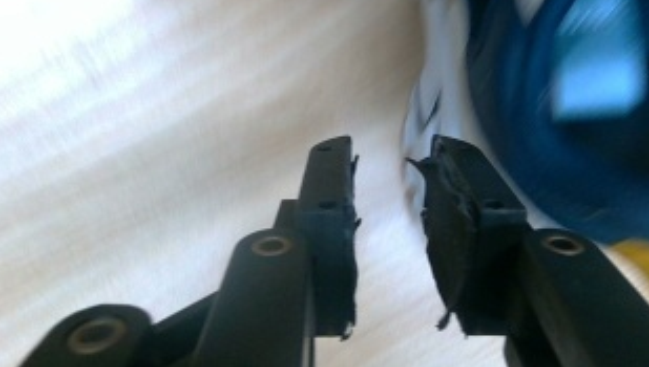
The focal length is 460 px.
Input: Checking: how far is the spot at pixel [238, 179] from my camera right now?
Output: 17.6 cm
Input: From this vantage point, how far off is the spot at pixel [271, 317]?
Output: 6.3 cm
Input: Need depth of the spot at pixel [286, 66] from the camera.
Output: 17.2 cm
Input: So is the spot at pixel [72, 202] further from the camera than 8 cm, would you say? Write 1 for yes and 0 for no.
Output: 1
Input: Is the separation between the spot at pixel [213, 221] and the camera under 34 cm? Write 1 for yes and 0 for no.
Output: 1
